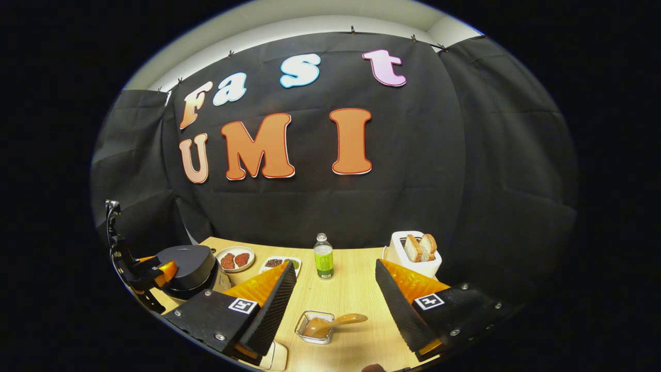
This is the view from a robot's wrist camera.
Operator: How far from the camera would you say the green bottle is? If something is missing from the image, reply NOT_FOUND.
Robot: 473 millimetres
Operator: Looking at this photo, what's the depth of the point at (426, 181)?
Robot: 629 millimetres
